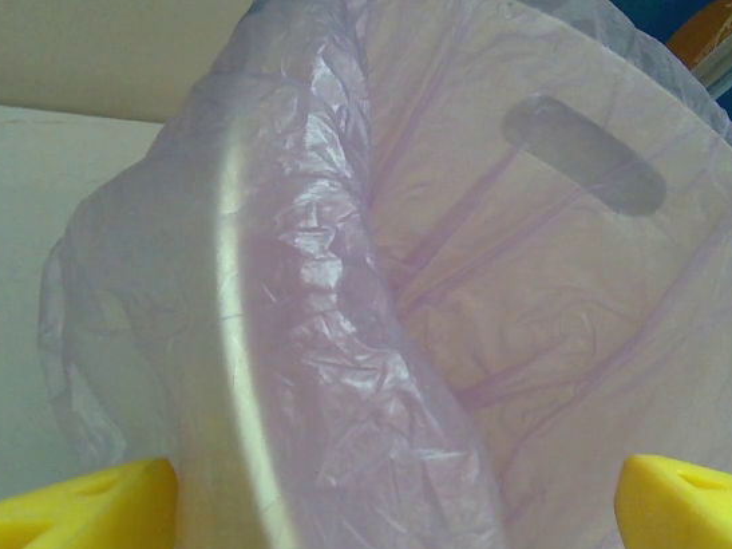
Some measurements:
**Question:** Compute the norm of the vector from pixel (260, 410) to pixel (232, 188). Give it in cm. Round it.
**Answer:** 4 centimetres

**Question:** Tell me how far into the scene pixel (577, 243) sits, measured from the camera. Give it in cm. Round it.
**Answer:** 25 centimetres

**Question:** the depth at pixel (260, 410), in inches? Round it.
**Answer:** 3 inches

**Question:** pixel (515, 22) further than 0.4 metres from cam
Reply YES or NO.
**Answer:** NO

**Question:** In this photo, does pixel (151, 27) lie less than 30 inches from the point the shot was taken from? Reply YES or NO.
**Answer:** YES

